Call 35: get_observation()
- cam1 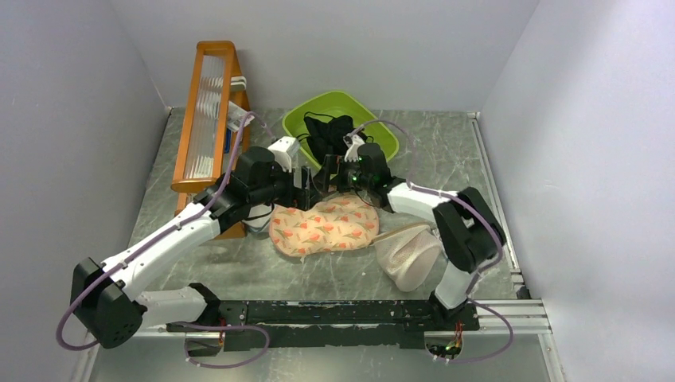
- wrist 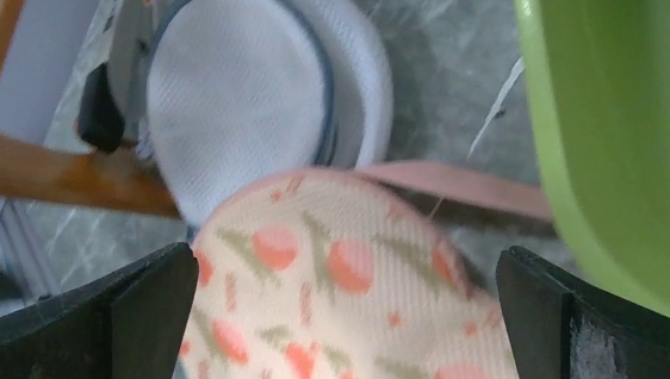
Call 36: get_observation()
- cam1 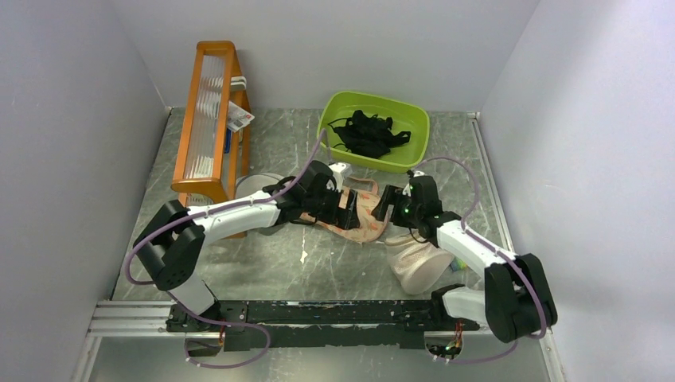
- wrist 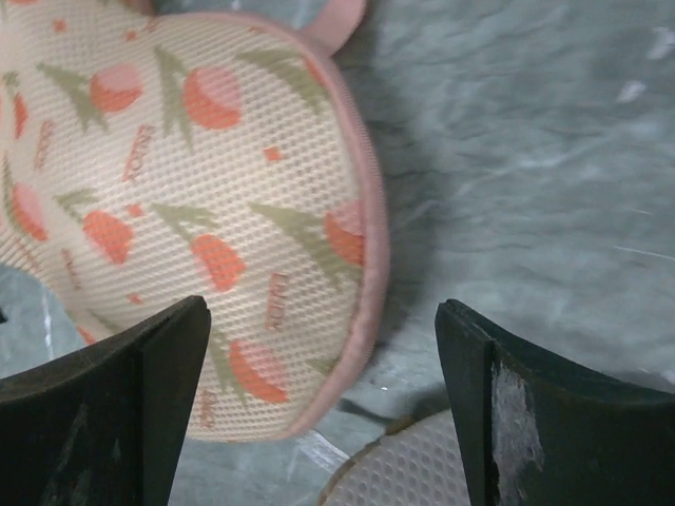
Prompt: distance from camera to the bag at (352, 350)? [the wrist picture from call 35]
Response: 22.9 centimetres.

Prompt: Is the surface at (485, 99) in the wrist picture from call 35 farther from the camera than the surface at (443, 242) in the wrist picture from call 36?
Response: Yes.

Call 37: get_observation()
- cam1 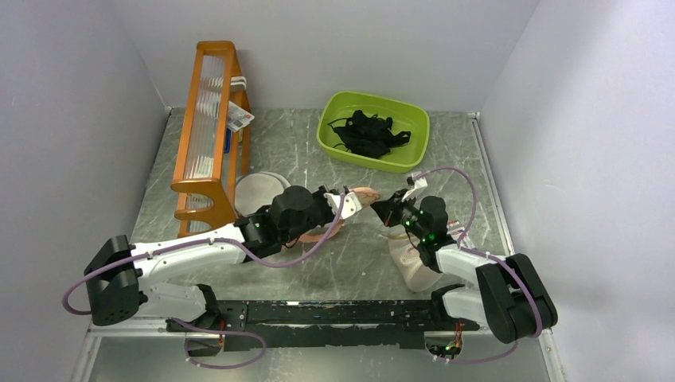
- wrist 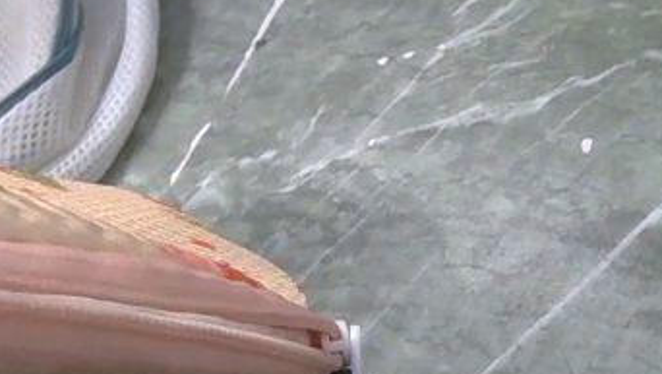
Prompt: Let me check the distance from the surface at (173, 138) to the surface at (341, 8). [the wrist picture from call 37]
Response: 8.9 centimetres.

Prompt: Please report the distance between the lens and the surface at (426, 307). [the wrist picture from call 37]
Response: 25.7 centimetres.

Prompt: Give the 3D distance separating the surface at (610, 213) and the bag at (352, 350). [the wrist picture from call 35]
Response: 12.5 centimetres.

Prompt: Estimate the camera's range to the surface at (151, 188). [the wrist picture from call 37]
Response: 35.6 centimetres.

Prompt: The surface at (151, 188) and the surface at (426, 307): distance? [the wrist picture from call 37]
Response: 14.7 centimetres.

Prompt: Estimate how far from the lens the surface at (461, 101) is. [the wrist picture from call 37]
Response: 29.1 centimetres.

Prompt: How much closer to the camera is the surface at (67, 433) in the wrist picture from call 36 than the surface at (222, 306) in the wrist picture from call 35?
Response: 21.5 centimetres.

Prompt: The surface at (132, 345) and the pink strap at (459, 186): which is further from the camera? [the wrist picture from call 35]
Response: The pink strap at (459, 186).

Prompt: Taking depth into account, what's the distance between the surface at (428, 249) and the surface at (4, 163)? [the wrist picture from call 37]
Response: 18.7 centimetres.

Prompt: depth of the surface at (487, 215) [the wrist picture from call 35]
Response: 24.9 centimetres.

